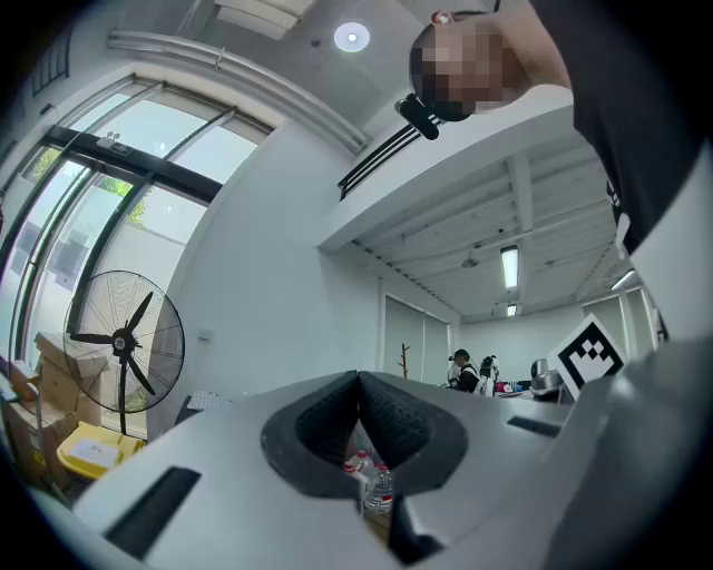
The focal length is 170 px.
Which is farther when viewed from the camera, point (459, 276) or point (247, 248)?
point (459, 276)

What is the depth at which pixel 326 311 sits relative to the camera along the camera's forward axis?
2124 mm

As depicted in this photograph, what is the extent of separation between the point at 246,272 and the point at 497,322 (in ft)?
22.713

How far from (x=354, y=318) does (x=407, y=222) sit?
60.33 inches

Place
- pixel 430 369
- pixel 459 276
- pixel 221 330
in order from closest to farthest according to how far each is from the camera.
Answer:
1. pixel 221 330
2. pixel 459 276
3. pixel 430 369

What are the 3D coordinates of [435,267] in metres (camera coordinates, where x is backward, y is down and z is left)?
(-3.029, -0.325, -1.479)

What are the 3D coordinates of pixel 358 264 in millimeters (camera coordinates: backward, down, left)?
(-2737, -334, -12)

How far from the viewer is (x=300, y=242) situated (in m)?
2.095

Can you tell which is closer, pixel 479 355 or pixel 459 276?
pixel 459 276

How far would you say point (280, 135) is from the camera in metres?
2.235

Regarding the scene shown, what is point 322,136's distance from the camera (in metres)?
2.988

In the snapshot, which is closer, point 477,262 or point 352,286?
point 477,262

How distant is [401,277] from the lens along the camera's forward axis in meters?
3.435

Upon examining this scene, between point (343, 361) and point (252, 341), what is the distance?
116.2cm

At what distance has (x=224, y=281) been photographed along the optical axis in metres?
1.393

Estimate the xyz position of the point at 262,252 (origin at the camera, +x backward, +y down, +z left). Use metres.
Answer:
(-1.723, -0.366, 1.066)

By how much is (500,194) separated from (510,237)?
92.6 cm

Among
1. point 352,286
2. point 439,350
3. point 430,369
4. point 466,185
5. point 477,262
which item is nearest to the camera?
point 466,185

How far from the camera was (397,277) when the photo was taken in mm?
3318

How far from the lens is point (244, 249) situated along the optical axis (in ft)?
5.213

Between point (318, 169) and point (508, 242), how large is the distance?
3.419m

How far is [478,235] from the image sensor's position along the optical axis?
6.855ft

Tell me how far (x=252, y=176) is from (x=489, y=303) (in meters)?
6.278
